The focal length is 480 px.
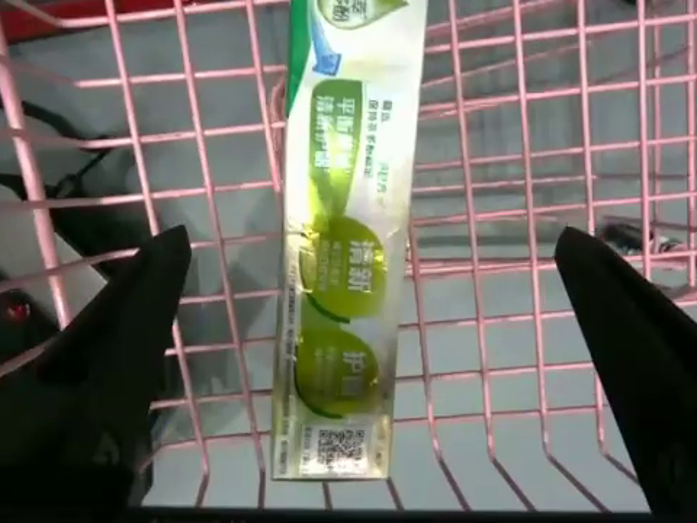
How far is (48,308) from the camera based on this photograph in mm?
586

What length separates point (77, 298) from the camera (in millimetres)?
608

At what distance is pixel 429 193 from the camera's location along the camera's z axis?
720mm

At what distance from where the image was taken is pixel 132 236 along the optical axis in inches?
30.75

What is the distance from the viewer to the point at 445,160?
72.2 centimetres

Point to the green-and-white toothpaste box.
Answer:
(339, 262)
